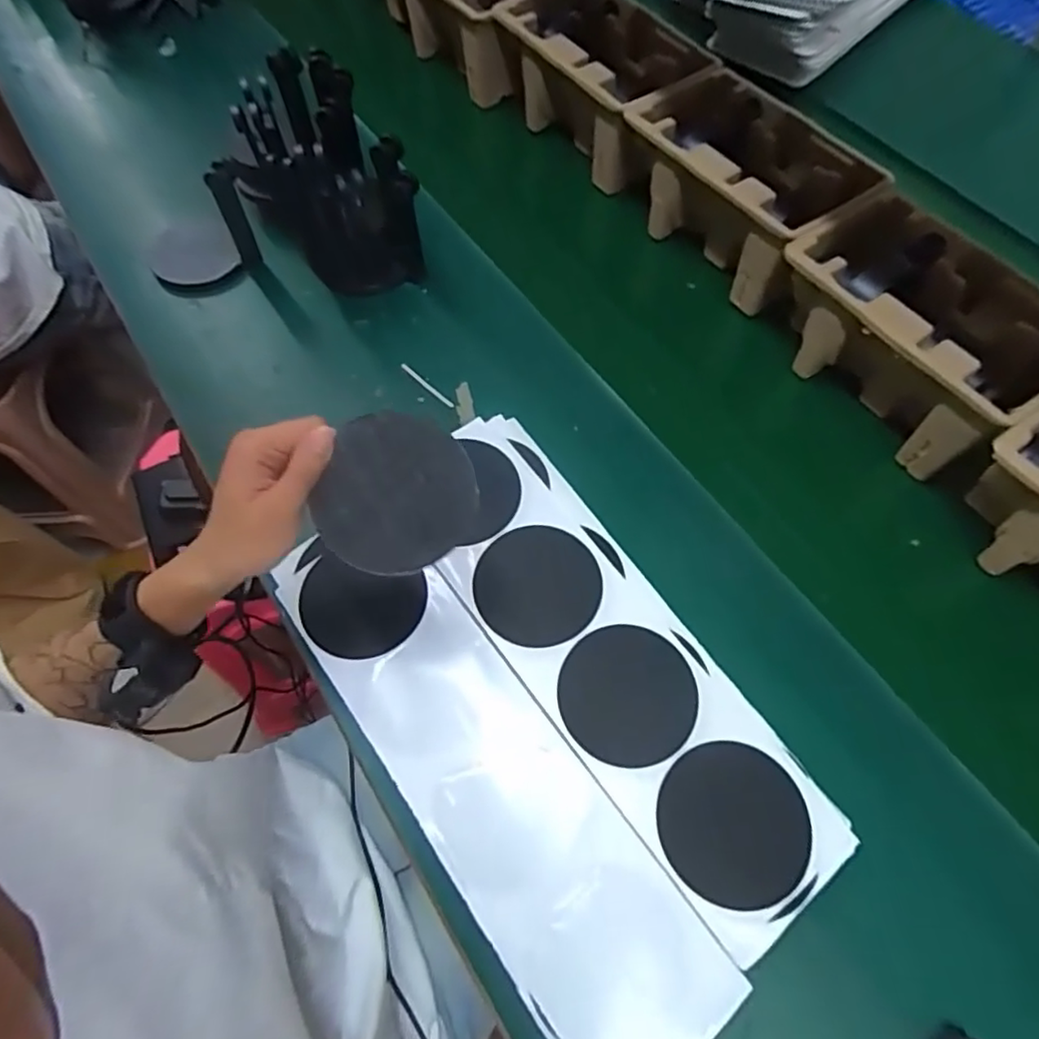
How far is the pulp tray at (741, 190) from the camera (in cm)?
62.8
